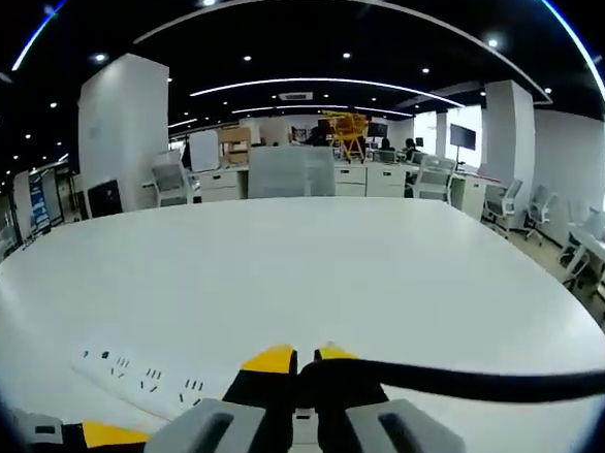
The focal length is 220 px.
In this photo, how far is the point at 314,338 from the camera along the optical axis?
0.173m

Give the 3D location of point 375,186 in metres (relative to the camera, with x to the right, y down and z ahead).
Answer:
(0.674, -0.382, 1.932)

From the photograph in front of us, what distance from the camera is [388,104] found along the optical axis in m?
4.932

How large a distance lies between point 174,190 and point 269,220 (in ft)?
6.594

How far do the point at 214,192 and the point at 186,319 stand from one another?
194.1 centimetres

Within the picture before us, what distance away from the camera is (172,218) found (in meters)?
0.537

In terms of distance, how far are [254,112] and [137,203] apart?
3897 mm

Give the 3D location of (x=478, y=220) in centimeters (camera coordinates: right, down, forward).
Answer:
(208.6, -12.1, 197.5)

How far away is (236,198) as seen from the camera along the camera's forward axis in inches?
79.11

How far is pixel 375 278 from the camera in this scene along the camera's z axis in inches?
10.20

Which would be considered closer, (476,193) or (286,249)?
(286,249)

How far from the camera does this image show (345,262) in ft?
0.978

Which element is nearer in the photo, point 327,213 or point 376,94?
point 327,213

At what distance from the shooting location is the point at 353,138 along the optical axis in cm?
206.0

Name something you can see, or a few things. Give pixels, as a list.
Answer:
- data cable [468,381]

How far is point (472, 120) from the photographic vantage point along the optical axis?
12.381 ft

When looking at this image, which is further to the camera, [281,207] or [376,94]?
[376,94]

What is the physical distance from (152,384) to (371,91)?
6.152 metres
